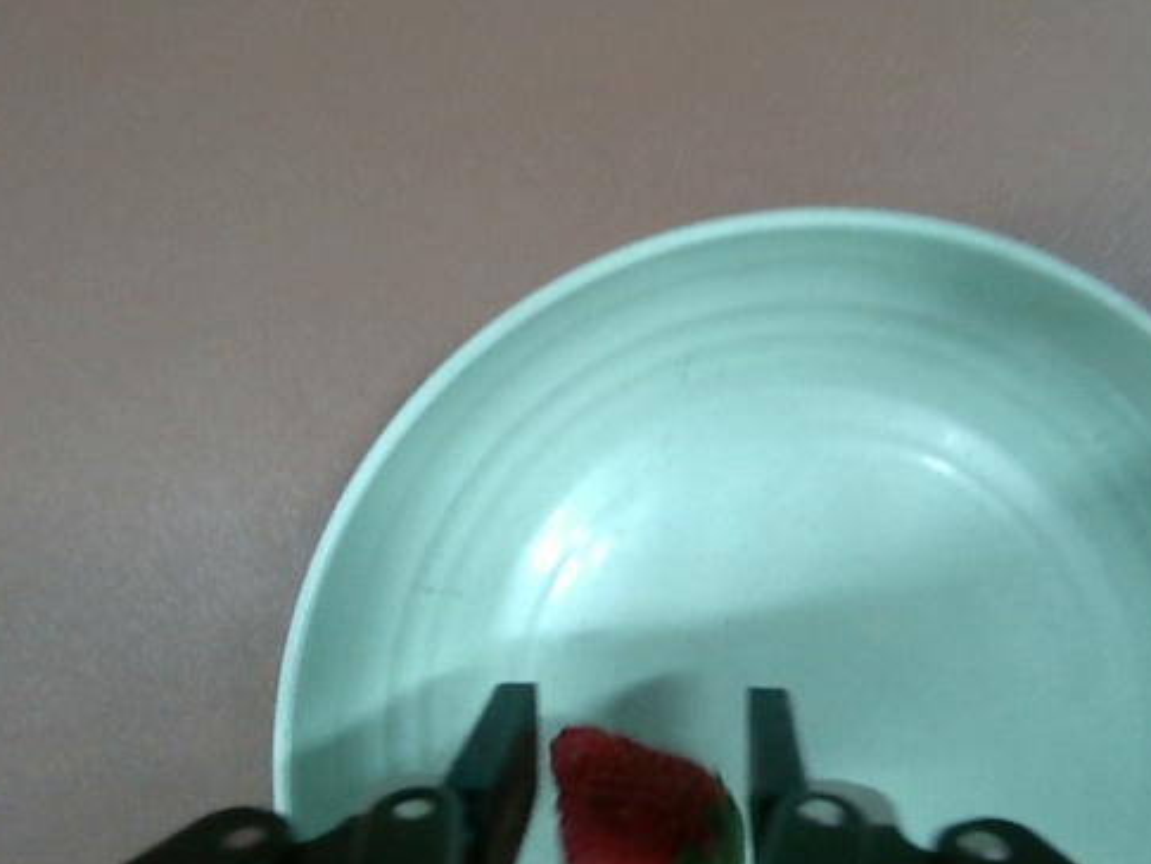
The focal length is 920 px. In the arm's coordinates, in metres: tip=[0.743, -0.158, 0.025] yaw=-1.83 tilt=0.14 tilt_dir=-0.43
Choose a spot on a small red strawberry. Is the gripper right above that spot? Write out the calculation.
Small red strawberry: pixel (641, 829)
Going straight down, the gripper lands at: (640, 773)
Gap right in the image ~ 0.001 m
Gap up in the image ~ -0.001 m
Image right, in the arm's axes = (cos(yaw), sin(yaw)) = (cos(-1.83), sin(-1.83)) = (-0.256, -0.967)
Image up, in the arm's axes = (-sin(yaw), cos(yaw)) = (0.967, -0.256)
Move = gap right * image right + gap up * image up = 0.001 * (-0.256, -0.967) + (-0.001) * (0.967, -0.256) = (-0.001, -0.001) m
New position = tip + move = (0.743, -0.158) + (-0.001, -0.001) = (0.742, -0.159) m
Length of the move = sqrt((-0.001)**2 + (-0.001)**2) = 0.001 m
Lined up (within 0.02 m)? 0.001 < 0.02, so yes
